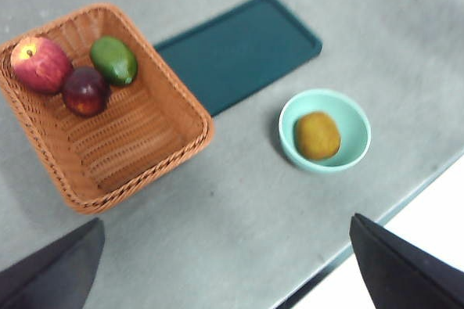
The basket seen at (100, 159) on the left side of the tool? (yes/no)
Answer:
Yes.
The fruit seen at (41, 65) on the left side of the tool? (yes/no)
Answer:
Yes.
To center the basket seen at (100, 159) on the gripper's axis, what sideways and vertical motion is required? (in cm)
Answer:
17.3 cm to the left, 11.9 cm down.
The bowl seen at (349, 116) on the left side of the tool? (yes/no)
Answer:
No.
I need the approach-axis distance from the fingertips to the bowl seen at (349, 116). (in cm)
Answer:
37.9 cm.
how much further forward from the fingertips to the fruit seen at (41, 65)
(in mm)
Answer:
365 mm.
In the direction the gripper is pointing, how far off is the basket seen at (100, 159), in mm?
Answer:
332 mm.
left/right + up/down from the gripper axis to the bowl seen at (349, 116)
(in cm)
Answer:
16.9 cm to the right, 7.3 cm down.
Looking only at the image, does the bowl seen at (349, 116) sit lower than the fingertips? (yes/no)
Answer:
No.
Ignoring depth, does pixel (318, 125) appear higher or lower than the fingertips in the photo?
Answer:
Higher.
